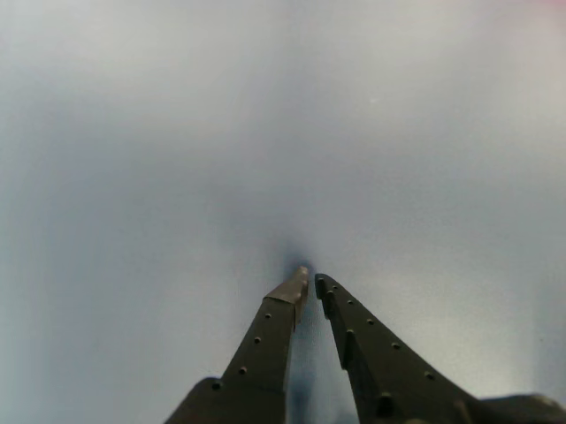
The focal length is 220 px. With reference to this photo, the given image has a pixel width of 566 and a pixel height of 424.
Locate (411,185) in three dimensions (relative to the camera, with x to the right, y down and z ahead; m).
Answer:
(0.079, -0.015, 0.127)

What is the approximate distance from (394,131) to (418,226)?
5.8cm

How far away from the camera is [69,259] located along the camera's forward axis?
0.134 meters

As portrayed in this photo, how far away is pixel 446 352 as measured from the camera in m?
0.117

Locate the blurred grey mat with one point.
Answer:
(178, 133)

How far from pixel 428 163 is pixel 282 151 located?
8.6 cm

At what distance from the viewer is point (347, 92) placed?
0.135 meters

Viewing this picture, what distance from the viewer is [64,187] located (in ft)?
0.456

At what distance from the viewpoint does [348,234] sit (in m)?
0.126

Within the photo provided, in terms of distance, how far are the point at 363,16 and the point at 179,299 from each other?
0.693 feet

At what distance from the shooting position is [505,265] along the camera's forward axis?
0.119 meters

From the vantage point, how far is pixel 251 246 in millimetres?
129

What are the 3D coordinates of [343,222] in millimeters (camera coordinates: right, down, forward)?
(39, 6, 127)

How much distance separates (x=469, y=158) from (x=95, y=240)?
229 millimetres

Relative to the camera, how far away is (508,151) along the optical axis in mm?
125
